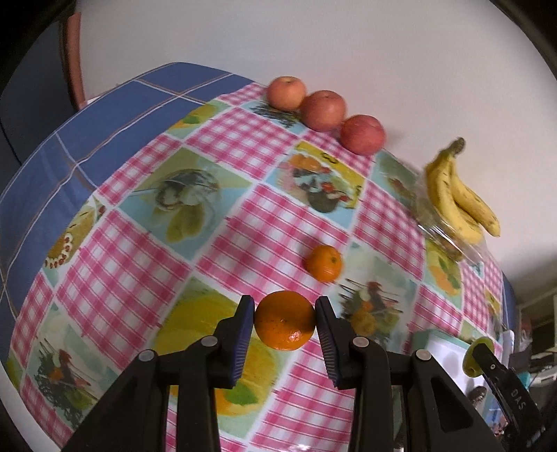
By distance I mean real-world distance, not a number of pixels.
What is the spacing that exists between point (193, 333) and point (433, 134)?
0.477m

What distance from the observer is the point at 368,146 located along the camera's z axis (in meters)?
0.294

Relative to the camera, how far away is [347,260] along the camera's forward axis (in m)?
0.227

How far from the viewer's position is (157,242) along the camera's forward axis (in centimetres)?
18.1

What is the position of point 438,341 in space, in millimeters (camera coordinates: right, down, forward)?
(209, 130, 208)

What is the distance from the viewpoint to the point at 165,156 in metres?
0.224

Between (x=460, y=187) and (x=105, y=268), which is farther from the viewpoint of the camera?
(x=460, y=187)

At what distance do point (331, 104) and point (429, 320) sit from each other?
34.7cm

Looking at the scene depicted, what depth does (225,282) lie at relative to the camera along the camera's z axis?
186mm

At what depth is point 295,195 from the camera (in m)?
0.243

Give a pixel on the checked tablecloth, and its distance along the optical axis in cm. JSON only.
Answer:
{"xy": [222, 146], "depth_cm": 24.9}

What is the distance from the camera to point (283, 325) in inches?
4.09

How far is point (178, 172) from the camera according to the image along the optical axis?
219mm

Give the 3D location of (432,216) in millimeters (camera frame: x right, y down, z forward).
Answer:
(220, -41, 254)

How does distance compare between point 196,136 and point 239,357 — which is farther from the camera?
point 196,136

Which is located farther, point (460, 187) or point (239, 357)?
point (460, 187)

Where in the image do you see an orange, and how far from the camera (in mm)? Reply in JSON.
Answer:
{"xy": [284, 320], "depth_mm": 104}

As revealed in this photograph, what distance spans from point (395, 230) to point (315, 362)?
0.659 feet

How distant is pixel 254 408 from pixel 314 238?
18.0cm
